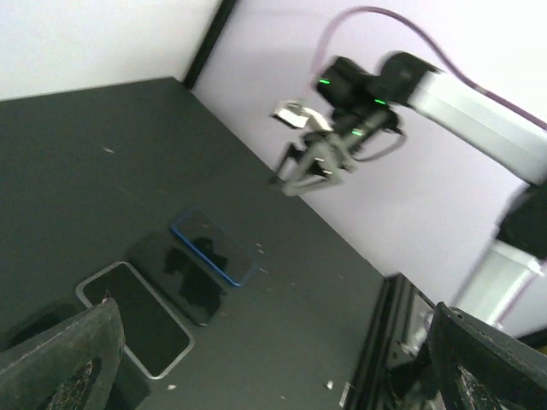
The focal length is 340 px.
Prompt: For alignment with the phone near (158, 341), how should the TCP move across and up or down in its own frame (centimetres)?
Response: Left by 14.9 centimetres; down by 25.9 centimetres.

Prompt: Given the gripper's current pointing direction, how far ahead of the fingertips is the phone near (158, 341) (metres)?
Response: 0.230 metres.

